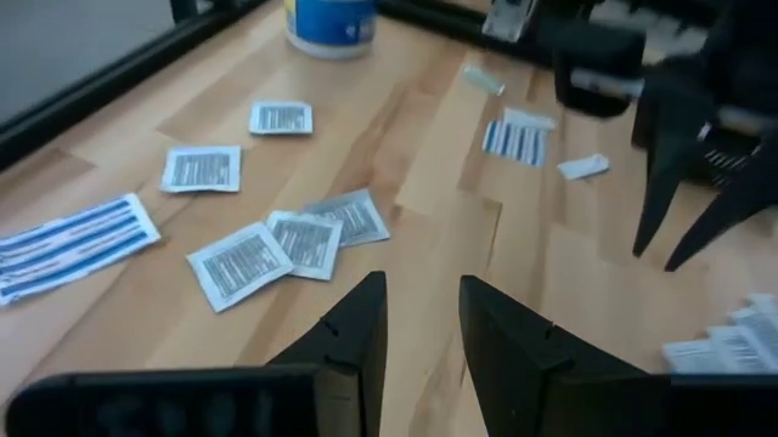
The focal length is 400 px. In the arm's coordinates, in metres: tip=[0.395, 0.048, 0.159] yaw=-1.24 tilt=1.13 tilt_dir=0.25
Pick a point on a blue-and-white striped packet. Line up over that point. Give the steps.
Blue-and-white striped packet: pixel (514, 141)
Where the gripper would land: below the picture
Gap right in the picture ≈ 0.138 m
Gap up in the picture ≈ 0.281 m
Picture right, in the arm's axes = (cos(yaw), sin(yaw)) = (cos(-1.24), sin(-1.24)) = (0.325, -0.946)
Picture up, in the arm's axes = (-sin(yaw), cos(yaw)) = (0.946, 0.325)
Move = gap right × picture right + gap up × picture up = 0.138 × (0.325, -0.946) + 0.281 × (0.946, 0.325) = (0.311, -0.039) m
New position = tip + move = (0.395, 0.048) + (0.311, -0.039) = (0.706, 0.009) m
Distance to move = √(0.311² + (-0.039)²) = 0.313 m
Lined up before the move (within 0.02 m)? 0.313 ≥ 0.02, so no
